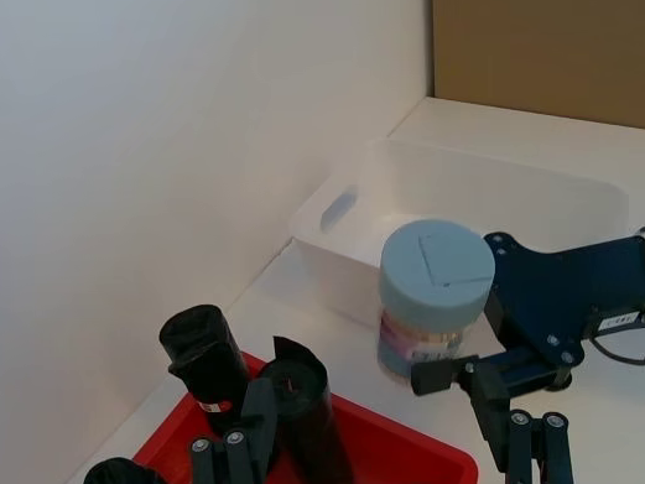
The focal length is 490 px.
pixel (5, 479) distance from lens (centimeters)	42
pixel (633, 238) or pixel (459, 344) nearer camera	pixel (459, 344)
pixel (516, 389) to pixel (5, 479) straight line (centimeters)	42
greater camera distance (pixel (60, 264), pixel (516, 389))	pixel (60, 264)
nearer item, pixel (424, 213) vs pixel (102, 337)	pixel (102, 337)
